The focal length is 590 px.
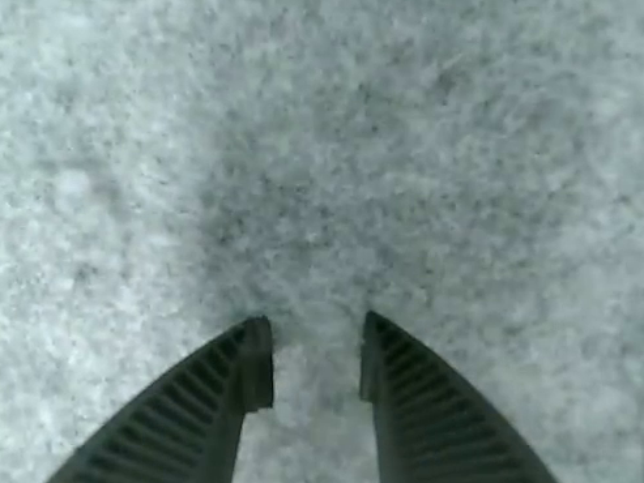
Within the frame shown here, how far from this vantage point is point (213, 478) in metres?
0.088

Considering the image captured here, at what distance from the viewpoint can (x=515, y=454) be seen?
0.278ft

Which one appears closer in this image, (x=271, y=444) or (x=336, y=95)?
(x=336, y=95)

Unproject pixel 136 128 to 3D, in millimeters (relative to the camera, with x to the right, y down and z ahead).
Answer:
(-34, -21, 108)

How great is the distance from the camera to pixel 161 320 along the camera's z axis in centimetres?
12.0

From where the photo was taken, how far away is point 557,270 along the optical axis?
121mm

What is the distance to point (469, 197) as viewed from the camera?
115 millimetres

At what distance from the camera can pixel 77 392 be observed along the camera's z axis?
12.3 cm

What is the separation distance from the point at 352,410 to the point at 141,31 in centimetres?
8.6

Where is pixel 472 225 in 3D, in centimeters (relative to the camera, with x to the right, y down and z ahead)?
(3.0, -0.3, 11.7)

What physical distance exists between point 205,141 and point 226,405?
1.88 inches

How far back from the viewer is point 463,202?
0.116 m

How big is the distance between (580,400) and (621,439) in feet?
0.047

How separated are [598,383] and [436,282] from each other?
0.043 metres

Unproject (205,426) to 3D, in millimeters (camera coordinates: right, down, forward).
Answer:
(-18, 29, 91)

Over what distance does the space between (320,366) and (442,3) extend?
74 millimetres

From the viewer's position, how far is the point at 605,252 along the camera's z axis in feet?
0.395

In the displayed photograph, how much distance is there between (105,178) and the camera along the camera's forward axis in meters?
0.111

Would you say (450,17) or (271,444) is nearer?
(450,17)
